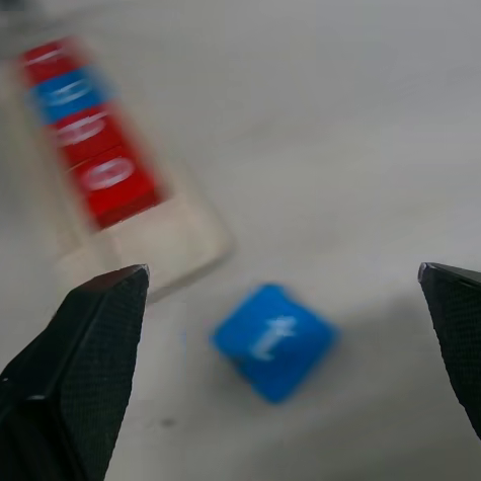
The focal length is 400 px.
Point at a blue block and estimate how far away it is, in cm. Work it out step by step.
Pixel: (274, 339)
Edges: (237, 309), (309, 371)
Span in pixels = sqrt((309 - 237)^2 + (371 - 309)^2) = 95 px
True span ≈ 3.1 cm
Depth = focal length * true span / span in pixels = 400 * 3.1 / 95 = 13.1 cm
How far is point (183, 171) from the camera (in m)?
0.174
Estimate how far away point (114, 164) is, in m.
0.175
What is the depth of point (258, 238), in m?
0.155
